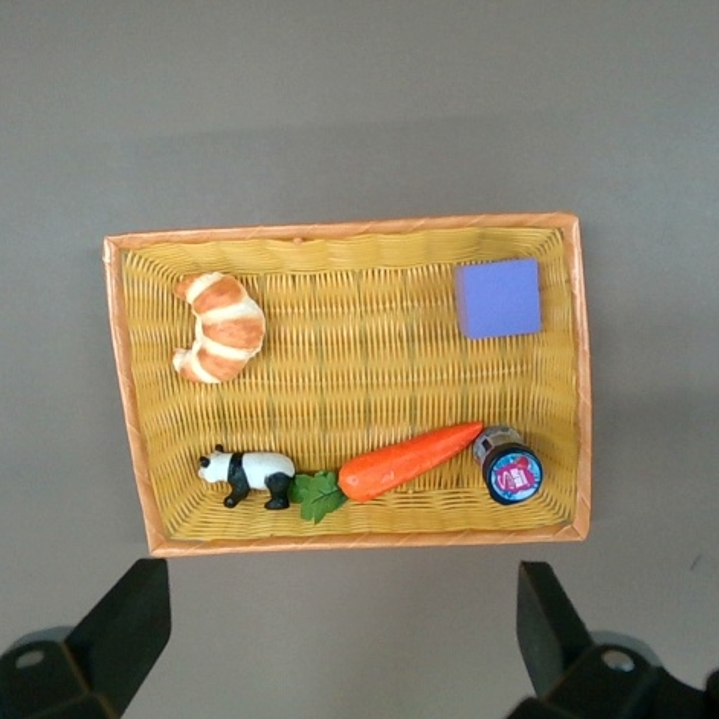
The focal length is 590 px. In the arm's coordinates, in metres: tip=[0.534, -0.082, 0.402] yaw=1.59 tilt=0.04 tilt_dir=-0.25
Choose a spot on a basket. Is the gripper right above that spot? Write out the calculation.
Basket: at (367, 365)
Where the gripper would land: (373, 387)
Gap right in the picture ≈ -0.006 m
Gap up in the picture ≈ 0.021 m
Picture right, in the arm's axes = (cos(yaw), sin(yaw)) = (cos(1.59), sin(1.59)) = (-0.019, 1.000)
Picture up, in the arm's axes = (-sin(yaw), cos(yaw)) = (-1.000, -0.019)
Move = gap right · picture right + gap up · picture up = -0.006 · (-0.019, 1.000) + 0.021 · (-1.000, -0.019) = (-0.021, -0.006) m
Target = tip + move = (0.534, -0.082) + (-0.021, -0.006) = (0.513, -0.088) m
Distance to move = √((-0.021)² + (-0.006)²) = 0.022 m
Lined up (within 0.02 m)? 0.022 ≥ 0.02, so no
